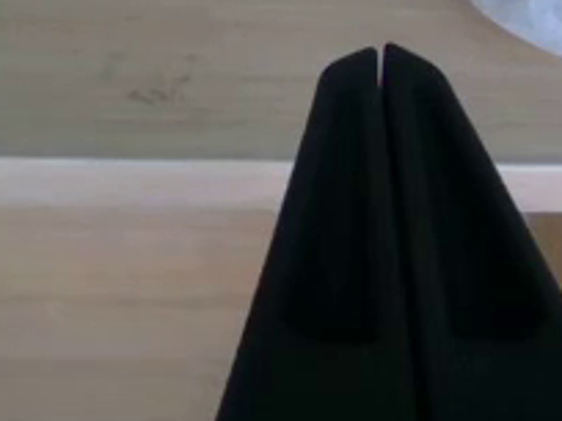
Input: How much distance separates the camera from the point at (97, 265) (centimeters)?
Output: 90 cm
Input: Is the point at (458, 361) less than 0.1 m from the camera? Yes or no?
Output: yes
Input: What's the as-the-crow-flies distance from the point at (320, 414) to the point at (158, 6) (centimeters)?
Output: 24 cm
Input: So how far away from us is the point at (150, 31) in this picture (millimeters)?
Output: 284 mm
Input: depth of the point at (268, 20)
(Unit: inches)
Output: 12 in
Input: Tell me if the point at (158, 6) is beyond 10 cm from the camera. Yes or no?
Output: yes
